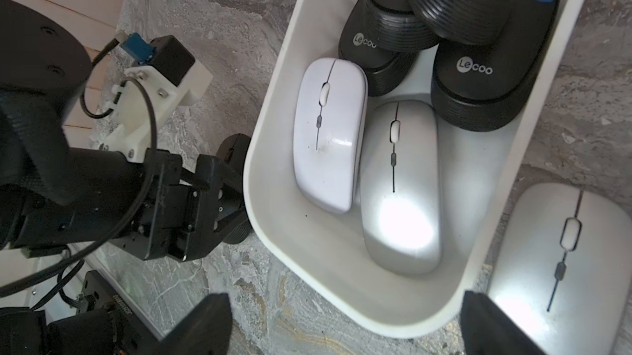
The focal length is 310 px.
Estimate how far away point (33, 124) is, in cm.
14.1
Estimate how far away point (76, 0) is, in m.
0.52
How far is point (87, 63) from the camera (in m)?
0.16
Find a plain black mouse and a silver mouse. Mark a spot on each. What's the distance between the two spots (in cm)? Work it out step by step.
Plain black mouse: at (391, 21), depth ≈ 19.0 cm
Silver mouse: at (398, 162), depth ≈ 20.8 cm
Gap in the image plane ≈ 8.2 cm
Depth gap = 20.8 − 19.0 = 1.8 cm
Distance = √(gap in the image plane² + depth gap²) = √(8.2² + 1.8²) = 8.4 cm
